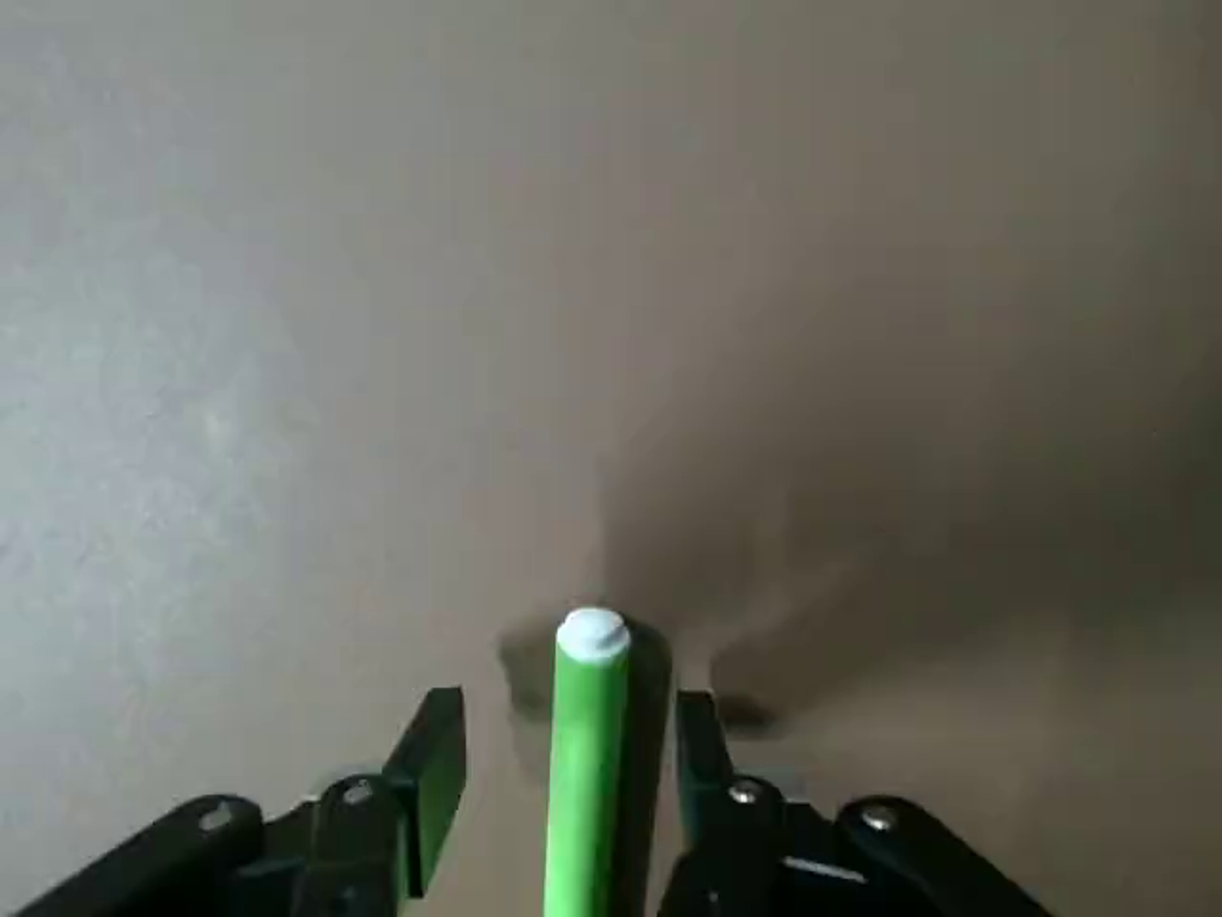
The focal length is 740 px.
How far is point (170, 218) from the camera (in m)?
0.140
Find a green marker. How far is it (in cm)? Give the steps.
Position in the image: (592, 639)
Edges: (550, 761), (617, 764)
Size in the image = sqrt((617 - 550)^2 + (764 - 761)^2) = 67 px
True size: about 1.4 cm
Distance from the camera = focal length * true size / size in the image = 740 * 1.4 / 67 = 15.5 cm
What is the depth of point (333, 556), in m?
0.159
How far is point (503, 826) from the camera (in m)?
0.177
